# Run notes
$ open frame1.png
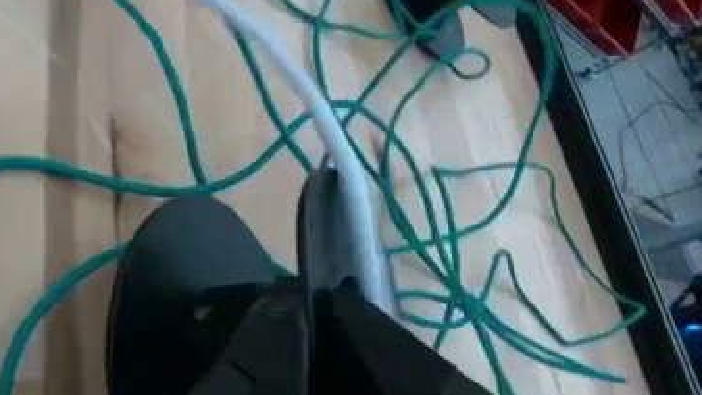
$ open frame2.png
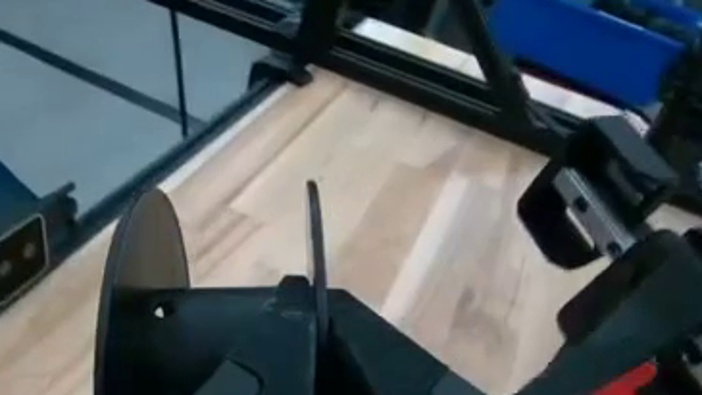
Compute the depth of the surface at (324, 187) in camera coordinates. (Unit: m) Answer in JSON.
{"estimate_m": 0.502}
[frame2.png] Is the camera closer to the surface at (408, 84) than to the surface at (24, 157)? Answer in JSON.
{"estimate": true}
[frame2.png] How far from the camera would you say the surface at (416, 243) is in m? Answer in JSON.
{"estimate_m": 0.474}
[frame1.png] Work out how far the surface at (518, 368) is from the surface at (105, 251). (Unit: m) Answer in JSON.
{"estimate_m": 0.179}
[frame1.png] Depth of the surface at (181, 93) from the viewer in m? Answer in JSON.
{"estimate_m": 0.163}
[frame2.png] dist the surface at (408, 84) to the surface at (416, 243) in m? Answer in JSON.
{"estimate_m": 0.239}
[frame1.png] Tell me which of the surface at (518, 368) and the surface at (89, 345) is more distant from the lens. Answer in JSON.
{"estimate": "surface at (518, 368)"}
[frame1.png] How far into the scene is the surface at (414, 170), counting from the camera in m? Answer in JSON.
{"estimate_m": 0.247}
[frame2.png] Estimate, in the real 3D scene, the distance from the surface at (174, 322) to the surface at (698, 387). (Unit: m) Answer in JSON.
{"estimate_m": 0.171}
